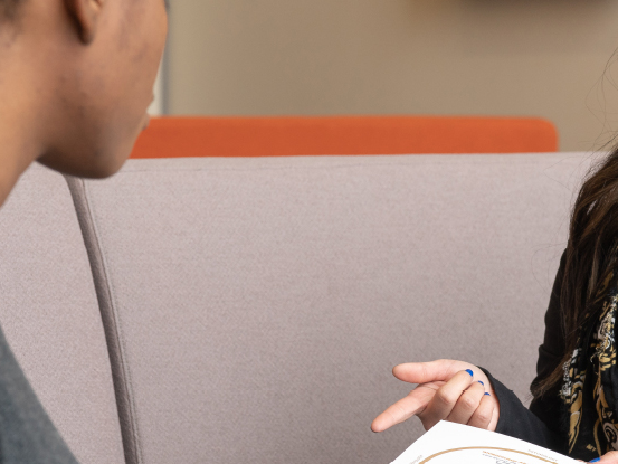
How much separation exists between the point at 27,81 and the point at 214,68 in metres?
6.34

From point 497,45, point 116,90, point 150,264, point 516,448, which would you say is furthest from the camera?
point 497,45

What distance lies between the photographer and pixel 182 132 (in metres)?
2.38

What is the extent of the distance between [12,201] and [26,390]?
831mm

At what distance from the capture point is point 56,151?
605 millimetres

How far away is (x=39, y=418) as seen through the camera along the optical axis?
566 millimetres

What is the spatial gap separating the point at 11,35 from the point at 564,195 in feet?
4.03

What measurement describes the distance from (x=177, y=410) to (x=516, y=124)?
1.47m

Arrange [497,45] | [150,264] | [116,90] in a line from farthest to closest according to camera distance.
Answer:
[497,45] → [150,264] → [116,90]

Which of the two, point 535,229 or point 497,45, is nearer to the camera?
point 535,229

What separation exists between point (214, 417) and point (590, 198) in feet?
1.65

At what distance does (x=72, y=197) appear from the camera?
56.0 inches

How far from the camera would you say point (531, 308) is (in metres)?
1.63

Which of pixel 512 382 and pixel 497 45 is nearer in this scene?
pixel 512 382

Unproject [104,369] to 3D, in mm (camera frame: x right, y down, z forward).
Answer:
(-228, 154, 1390)

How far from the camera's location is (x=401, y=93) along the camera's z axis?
5.87 m

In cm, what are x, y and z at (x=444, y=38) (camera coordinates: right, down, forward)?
(62, -88, 567)

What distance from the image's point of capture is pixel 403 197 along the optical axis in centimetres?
157

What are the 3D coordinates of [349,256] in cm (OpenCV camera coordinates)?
(5, 3, 151)

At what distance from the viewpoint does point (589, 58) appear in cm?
511

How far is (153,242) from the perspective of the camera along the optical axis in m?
1.44

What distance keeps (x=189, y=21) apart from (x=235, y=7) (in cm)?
36

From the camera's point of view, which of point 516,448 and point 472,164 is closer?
point 516,448
